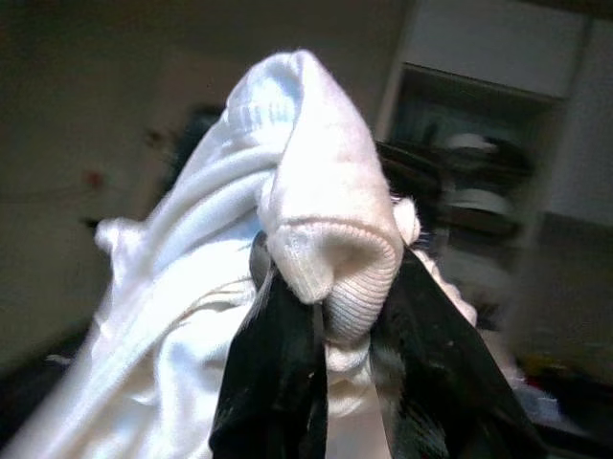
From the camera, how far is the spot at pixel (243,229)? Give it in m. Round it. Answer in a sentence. The camera is separated from the spot at pixel (243,229) by 0.11 m.
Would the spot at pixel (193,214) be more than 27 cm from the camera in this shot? no
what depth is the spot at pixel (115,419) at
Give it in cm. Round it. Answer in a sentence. Relative to the camera, the spot at pixel (115,419) sits at a depth of 11 cm.
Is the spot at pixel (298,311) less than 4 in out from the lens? yes
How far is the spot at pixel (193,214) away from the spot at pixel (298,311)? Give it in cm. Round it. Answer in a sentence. Measured point to point, the spot at pixel (193,214) and the spot at pixel (298,311) are 6 cm apart.
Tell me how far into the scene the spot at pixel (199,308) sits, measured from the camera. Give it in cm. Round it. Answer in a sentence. The spot at pixel (199,308) has a depth from the camera of 10 cm.
